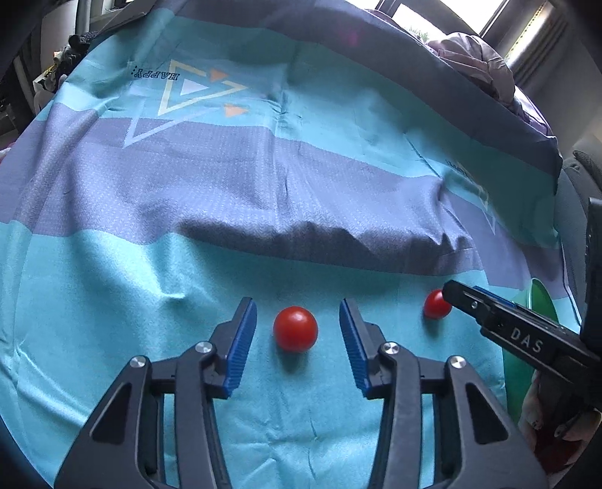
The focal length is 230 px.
1. Find the distance between the spot at pixel (x=125, y=157) and the spot at pixel (x=453, y=211). [mm]
about 422 mm
2. How far would I have to move to get from the spot at pixel (x=126, y=224) to the spot at pixel (x=438, y=250) in a straight line, in mm?
about 268 mm
3. Need depth of the spot at pixel (x=163, y=181) from the camera. [mm]
about 166 mm
